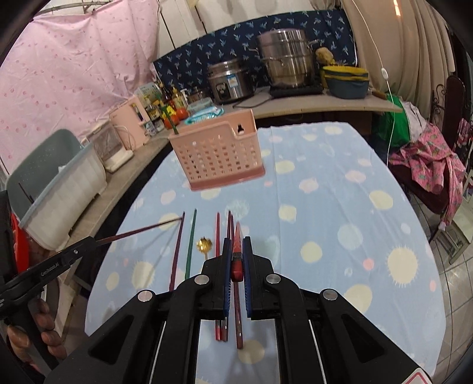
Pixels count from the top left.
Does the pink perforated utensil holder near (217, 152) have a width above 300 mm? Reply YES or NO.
NO
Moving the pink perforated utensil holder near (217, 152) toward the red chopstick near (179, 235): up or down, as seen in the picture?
down
